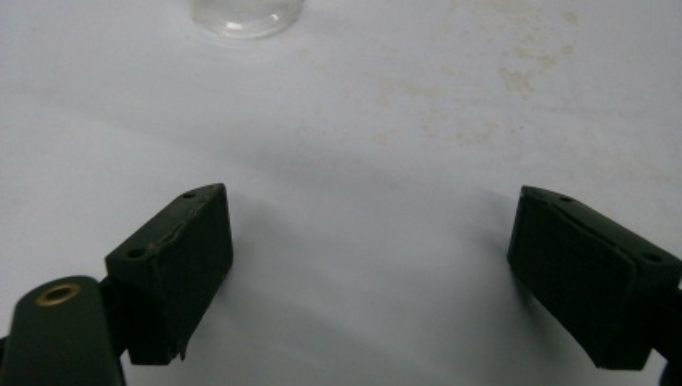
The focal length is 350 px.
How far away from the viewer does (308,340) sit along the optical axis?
0.092m

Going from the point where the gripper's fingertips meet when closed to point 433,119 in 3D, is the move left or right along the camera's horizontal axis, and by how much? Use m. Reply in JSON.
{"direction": "right", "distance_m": 0.025}

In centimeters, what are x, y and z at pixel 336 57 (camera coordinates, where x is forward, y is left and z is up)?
(14.0, 0.1, 5.4)

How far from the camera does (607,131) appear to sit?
125 mm

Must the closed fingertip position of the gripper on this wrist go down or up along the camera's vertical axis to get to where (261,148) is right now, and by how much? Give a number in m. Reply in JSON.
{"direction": "up", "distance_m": 0.022}

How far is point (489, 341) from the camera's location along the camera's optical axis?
0.092 meters

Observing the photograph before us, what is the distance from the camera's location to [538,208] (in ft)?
0.265

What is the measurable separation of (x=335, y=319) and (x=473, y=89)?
9.8cm

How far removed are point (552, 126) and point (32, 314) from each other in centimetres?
14.8

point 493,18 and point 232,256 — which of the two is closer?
point 232,256

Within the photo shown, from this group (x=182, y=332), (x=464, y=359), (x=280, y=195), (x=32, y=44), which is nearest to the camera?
(x=182, y=332)

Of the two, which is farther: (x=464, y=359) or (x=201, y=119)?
(x=201, y=119)

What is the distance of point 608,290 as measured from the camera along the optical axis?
6.3cm

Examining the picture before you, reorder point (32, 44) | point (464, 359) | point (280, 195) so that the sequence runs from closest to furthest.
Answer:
point (464, 359), point (280, 195), point (32, 44)

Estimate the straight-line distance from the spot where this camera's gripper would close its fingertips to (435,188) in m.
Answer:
0.023

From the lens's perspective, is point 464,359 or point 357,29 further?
point 357,29

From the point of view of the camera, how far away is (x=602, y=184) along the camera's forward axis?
11.5 cm

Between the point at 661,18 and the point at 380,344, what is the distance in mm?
185

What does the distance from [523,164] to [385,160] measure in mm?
47

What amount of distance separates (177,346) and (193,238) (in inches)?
0.77

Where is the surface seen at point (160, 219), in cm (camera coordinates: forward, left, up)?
(6.9, 3.5, -0.5)

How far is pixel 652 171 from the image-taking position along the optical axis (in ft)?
0.385

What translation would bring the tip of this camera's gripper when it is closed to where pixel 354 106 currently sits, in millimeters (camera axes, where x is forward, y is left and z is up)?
(16, 4, 38)

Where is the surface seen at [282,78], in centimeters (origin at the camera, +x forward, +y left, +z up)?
(13.4, 2.2, 4.4)

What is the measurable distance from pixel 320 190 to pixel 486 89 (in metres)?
0.076

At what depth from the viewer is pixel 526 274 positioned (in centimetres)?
8.6

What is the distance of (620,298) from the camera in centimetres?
6.1
